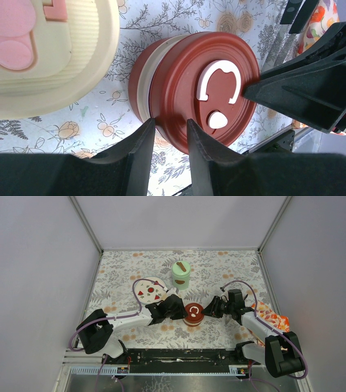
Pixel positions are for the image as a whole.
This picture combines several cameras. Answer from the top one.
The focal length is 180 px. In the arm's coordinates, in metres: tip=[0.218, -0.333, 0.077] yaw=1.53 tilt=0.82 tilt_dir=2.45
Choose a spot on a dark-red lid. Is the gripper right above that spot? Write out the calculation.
Dark-red lid: pixel (204, 90)
Where the gripper would land: (171, 122)
Gap right in the image ≈ 0.025 m
Gap up in the image ≈ 0.027 m
Image right, in the arm's axes = (cos(yaw), sin(yaw)) = (cos(1.53), sin(1.53)) = (0.041, 0.999)
Image up, in the arm's axes = (-sin(yaw), cos(yaw)) = (-0.999, 0.041)
Move = gap right · image right + gap up · image up = 0.025 · (0.041, 0.999) + 0.027 · (-0.999, 0.041) = (-0.026, 0.026) m
Target = tip + move = (0.218, -0.333) + (-0.026, 0.026) = (0.192, -0.307) m
Distance to move = √((-0.026)² + 0.026²) = 0.037 m
Lined up (within 0.02 m)? 0.037 ≥ 0.02, so no
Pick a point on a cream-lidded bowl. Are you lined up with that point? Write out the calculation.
Cream-lidded bowl: pixel (61, 53)
Where the gripper would land: (171, 122)
Gap right in the image ≈ -0.071 m
Gap up in the image ≈ 0.056 m
Image right, in the arm's axes = (cos(yaw), sin(yaw)) = (cos(1.53), sin(1.53)) = (0.041, 0.999)
Image up, in the arm's axes = (-sin(yaw), cos(yaw)) = (-0.999, 0.041)
Move = gap right · image right + gap up · image up = -0.071 · (0.041, 0.999) + 0.056 · (-0.999, 0.041) = (-0.059, -0.069) m
Target = tip + move = (0.218, -0.333) + (-0.059, -0.069) = (0.159, -0.402) m
Distance to move = √((-0.059)² + (-0.069)²) = 0.091 m
Lined up (within 0.02 m)? 0.091 ≥ 0.02, so no
